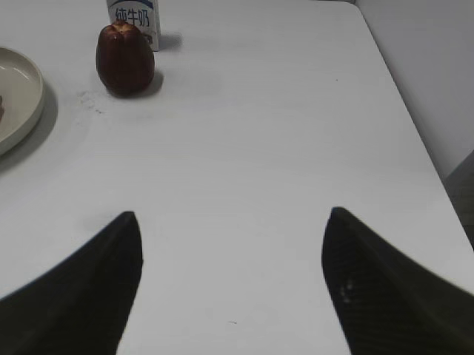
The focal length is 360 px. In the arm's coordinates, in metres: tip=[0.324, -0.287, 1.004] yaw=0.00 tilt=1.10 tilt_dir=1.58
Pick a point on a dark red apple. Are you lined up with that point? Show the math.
Dark red apple: at (124, 60)
Going straight down, the gripper lands: below the picture
Gap right in the picture ≈ -0.124 m
Gap up in the picture ≈ 0.304 m
Picture right, in the arm's axes = (cos(yaw), sin(yaw)) = (cos(0.00), sin(0.00)) = (1.000, 0.000)
Picture up, in the arm's axes = (-sin(yaw), cos(yaw)) = (0.000, 1.000)
Move = gap right * picture right + gap up * picture up = -0.124 * (1.000, 0.000) + 0.304 * (0.000, 1.000) = (-0.124, 0.304) m
New position = tip + move = (0.324, -0.287) + (-0.124, 0.304) = (0.200, 0.017) m
Length of the move = sqrt((-0.124)^2 + 0.304^2) = 0.328 m
Lined up (within 0.02 m)? 0.328 >= 0.02, so no
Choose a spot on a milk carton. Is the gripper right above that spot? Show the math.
Milk carton: at (135, 14)
Going straight down, the gripper lands: below the picture
Gap right in the picture ≈ -0.125 m
Gap up in the picture ≈ 0.396 m
Picture right, in the arm's axes = (cos(yaw), sin(yaw)) = (cos(0.00), sin(0.00)) = (1.000, 0.000)
Picture up, in the arm's axes = (-sin(yaw), cos(yaw)) = (0.000, 1.000)
Move = gap right * picture right + gap up * picture up = -0.125 * (1.000, 0.000) + 0.396 * (0.000, 1.000) = (-0.125, 0.396) m
New position = tip + move = (0.324, -0.287) + (-0.125, 0.396) = (0.199, 0.109) m
Length of the move = sqrt((-0.125)^2 + 0.396^2) = 0.415 m
Lined up (within 0.02 m)? 0.415 >= 0.02, so no
